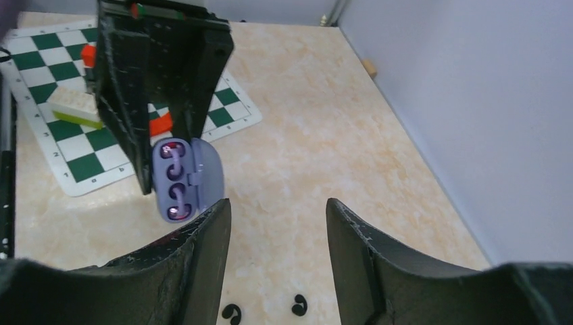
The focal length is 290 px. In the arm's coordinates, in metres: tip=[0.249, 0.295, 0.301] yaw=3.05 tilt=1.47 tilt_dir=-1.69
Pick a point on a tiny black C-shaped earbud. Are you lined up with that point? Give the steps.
Tiny black C-shaped earbud: at (299, 309)
Going straight down, the gripper lands at: (207, 300)
Error right in the picture ≈ 0.122 m
Error up in the picture ≈ -0.006 m
Picture right, in the arm's axes = (cos(yaw), sin(yaw)) = (cos(3.05), sin(3.05)) = (-0.996, 0.091)
Picture up, in the arm's axes = (-sin(yaw), cos(yaw)) = (-0.091, -0.996)
Move = error right × picture right + error up × picture up = 0.122 × (-0.996, 0.091) + (-0.006) × (-0.091, -0.996) = (-0.121, 0.017) m
Target = tip + move = (0.249, 0.295) + (-0.121, 0.017) = (0.128, 0.312) m
Length of the move = √((-0.121)² + 0.017²) = 0.122 m
Lined up (within 0.02 m)? 0.122 ≥ 0.02, so no
